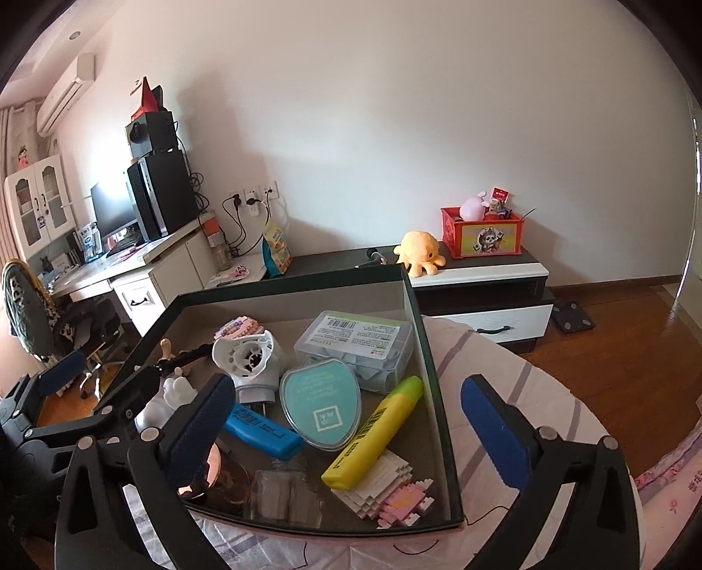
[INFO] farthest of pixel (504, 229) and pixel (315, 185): pixel (315, 185)
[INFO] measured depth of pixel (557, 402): 153 mm
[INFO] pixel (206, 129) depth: 986 mm
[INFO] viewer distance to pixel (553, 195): 992 mm
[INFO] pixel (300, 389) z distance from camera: 179 mm
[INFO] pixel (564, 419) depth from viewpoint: 138 mm
